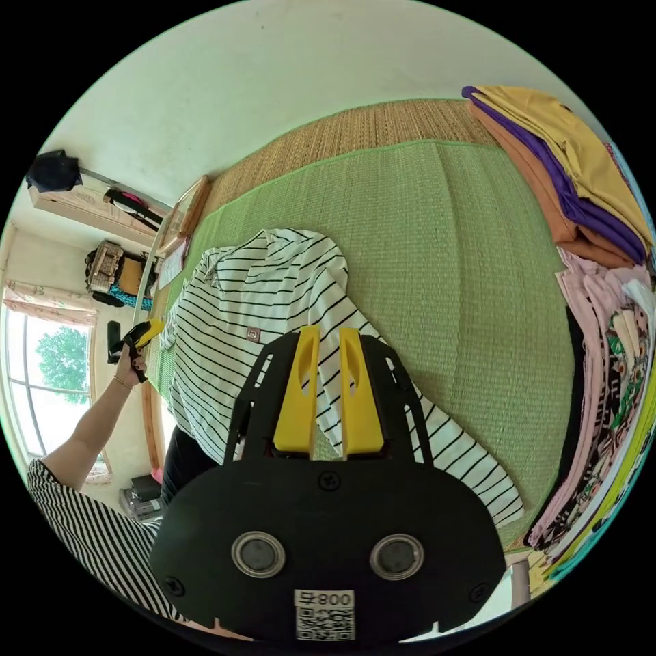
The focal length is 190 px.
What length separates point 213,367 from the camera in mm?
359

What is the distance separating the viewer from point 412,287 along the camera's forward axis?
0.730ft

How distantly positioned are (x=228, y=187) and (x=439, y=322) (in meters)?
0.763

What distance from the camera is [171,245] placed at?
598mm

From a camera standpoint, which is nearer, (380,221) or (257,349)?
(380,221)

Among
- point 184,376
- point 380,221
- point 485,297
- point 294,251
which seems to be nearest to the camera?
point 485,297

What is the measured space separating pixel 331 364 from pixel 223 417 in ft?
0.929

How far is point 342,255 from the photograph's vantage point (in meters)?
0.269

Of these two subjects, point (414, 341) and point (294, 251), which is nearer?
point (414, 341)

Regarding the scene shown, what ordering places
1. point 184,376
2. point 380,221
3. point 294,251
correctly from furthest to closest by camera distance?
point 184,376
point 294,251
point 380,221

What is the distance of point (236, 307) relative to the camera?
36.7cm

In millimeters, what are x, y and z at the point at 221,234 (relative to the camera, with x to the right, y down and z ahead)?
(-315, -279, 457)

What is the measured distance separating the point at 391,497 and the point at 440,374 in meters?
0.191

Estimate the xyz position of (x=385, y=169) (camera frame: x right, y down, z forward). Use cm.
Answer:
(9.6, -28.6, 25.7)

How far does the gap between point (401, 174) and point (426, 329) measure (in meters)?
0.260

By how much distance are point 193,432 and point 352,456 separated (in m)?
0.536

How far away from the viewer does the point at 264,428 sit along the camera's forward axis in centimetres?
6.2

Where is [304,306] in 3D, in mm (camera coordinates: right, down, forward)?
(-41, -38, 284)

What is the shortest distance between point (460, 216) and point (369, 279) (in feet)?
0.525

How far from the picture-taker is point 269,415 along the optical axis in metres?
0.067

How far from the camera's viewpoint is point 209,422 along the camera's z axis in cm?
35.7

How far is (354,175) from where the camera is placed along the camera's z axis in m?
0.282
